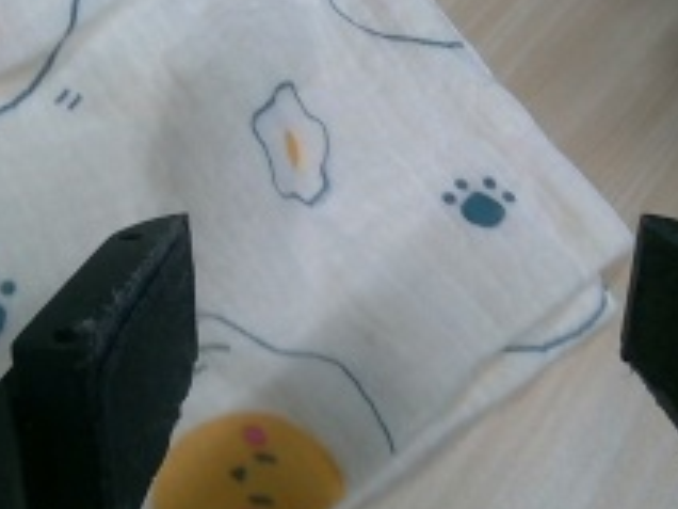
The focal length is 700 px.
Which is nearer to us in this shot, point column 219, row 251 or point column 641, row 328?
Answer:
point column 641, row 328
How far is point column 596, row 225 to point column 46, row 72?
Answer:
~14.3 cm
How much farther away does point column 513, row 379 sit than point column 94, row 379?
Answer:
~10.1 cm
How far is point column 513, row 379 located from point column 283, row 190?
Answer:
~7.2 cm
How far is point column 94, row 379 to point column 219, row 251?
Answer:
~8.8 cm
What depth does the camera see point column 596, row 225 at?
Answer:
~18.1 cm
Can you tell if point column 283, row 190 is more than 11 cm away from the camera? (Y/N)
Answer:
Y
